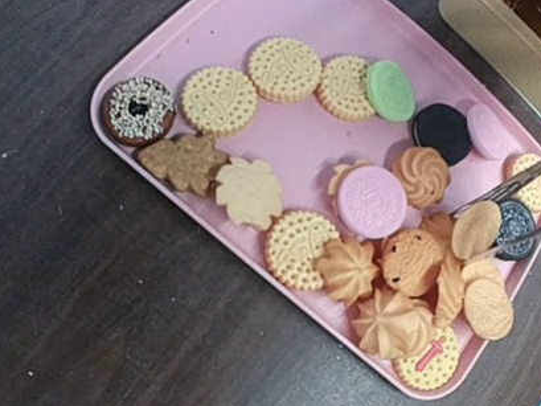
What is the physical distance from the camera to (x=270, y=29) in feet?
0.993

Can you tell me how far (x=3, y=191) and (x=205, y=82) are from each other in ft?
0.483

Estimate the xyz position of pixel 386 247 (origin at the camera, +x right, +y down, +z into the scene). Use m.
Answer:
(0.070, 0.026, 0.261)

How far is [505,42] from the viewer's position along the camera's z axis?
31.0cm

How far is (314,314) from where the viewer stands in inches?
10.11

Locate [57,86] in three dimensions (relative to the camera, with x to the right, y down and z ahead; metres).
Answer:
(-0.142, -0.081, 0.273)

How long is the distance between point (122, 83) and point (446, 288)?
23.8 cm

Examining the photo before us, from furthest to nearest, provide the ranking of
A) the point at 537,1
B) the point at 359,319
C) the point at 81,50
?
the point at 537,1
the point at 81,50
the point at 359,319

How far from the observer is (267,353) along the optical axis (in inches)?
10.19

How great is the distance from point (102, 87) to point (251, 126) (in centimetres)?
9.9

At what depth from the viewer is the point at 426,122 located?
0.295 m

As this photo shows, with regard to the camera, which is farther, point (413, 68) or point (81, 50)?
point (413, 68)

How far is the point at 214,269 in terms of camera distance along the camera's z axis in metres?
0.265

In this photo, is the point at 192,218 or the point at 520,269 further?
the point at 520,269

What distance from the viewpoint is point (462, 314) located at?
0.905 ft

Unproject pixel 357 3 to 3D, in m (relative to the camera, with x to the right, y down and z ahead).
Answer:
(0.066, -0.156, 0.321)

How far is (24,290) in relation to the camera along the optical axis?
0.242 metres

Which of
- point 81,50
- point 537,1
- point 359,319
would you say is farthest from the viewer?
point 537,1

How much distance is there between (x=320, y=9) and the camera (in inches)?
12.35

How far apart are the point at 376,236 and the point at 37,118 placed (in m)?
0.230

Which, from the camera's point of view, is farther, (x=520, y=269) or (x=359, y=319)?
(x=520, y=269)

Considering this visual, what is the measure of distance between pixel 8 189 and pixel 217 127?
0.140 meters

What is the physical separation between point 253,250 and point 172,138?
0.086m
